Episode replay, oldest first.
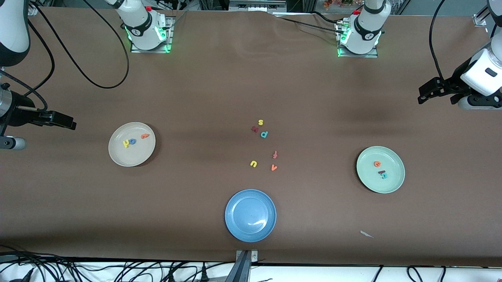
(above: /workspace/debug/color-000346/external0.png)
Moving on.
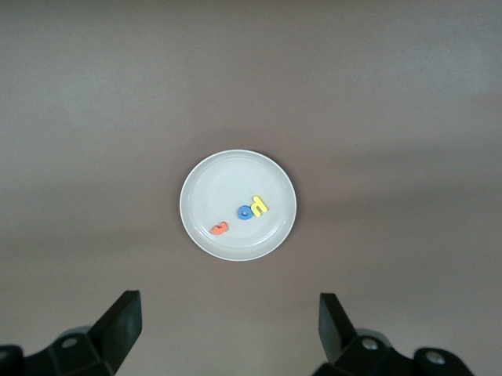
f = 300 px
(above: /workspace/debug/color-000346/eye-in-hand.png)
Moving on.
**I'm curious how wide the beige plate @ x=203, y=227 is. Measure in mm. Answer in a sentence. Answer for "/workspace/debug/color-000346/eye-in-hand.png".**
The beige plate @ x=203, y=227 measures 199 millimeters across.

